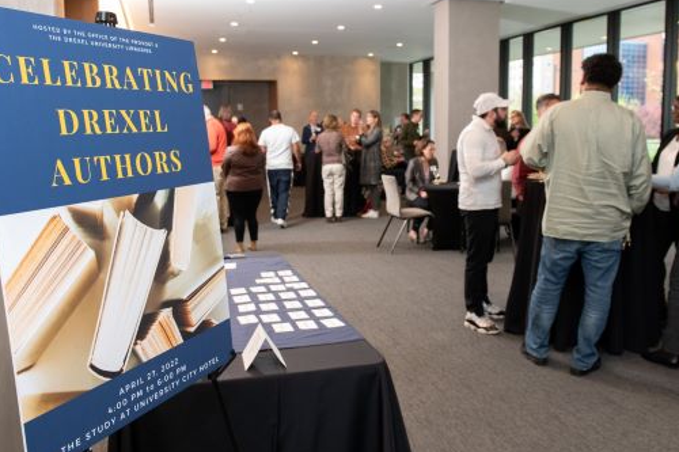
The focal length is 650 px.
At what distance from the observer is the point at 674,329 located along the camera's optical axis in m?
3.57

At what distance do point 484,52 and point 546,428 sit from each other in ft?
25.3

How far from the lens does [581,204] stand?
318cm

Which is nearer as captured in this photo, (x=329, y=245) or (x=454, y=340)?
(x=454, y=340)

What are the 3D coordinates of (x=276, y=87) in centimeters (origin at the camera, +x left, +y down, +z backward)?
(163, -359, -1695)

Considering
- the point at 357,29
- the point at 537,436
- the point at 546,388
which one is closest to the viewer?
the point at 537,436

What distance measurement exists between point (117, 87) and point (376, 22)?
11107 millimetres

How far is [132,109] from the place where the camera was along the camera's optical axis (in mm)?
1330

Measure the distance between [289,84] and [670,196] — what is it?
1393 cm

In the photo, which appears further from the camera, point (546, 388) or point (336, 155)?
point (336, 155)

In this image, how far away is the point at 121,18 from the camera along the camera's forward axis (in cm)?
1042

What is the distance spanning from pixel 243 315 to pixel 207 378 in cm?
49

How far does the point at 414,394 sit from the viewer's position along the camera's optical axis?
3293mm

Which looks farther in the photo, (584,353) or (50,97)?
(584,353)

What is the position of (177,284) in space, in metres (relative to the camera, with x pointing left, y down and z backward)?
(0.34, 0.12, -1.39)

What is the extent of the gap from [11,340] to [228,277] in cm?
147

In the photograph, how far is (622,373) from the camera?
350 centimetres

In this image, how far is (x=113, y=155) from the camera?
1.27 metres

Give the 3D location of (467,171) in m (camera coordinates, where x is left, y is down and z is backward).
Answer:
(-0.79, -0.33, -3.98)

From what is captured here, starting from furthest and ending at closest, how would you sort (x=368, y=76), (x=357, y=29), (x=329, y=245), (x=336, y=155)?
(x=368, y=76) > (x=357, y=29) > (x=336, y=155) > (x=329, y=245)

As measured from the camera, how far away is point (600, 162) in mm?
3141

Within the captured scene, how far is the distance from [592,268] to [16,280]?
2865 mm

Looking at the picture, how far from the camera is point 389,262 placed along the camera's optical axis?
21.1ft
